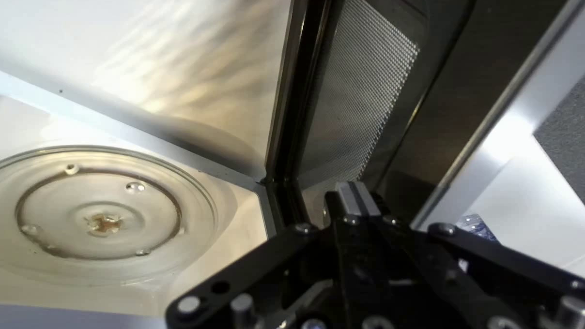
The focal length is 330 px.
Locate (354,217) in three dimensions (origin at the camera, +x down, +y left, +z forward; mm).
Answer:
(20, -23, 126)

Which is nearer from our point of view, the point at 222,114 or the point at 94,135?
the point at 94,135

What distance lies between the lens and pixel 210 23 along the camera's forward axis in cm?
31.5

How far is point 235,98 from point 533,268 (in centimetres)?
32.3

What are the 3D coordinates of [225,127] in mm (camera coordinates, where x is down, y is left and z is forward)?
(-44, 81, 399)

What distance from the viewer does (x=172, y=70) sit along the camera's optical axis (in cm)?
33.6

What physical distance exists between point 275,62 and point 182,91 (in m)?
0.105

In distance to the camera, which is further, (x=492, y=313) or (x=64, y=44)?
(x=64, y=44)

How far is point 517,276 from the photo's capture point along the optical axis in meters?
0.099

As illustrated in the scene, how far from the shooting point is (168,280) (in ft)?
1.667

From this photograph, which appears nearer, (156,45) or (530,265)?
(530,265)

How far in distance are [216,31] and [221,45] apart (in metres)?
0.015

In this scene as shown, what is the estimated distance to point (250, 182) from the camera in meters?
0.442

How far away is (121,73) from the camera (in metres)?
0.327

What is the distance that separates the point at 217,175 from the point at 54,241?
0.209 m

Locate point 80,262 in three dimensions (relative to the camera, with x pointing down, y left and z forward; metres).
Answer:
(0.128, 0.276, 0.427)

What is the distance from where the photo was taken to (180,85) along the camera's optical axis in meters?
0.349

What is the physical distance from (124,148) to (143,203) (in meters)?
0.079

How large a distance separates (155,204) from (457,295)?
0.379m

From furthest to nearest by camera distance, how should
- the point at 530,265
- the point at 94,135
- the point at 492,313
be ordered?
1. the point at 94,135
2. the point at 530,265
3. the point at 492,313

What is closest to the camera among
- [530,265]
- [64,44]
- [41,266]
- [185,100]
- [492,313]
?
[492,313]

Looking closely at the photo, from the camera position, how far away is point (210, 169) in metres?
0.401

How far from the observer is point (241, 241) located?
0.483 m
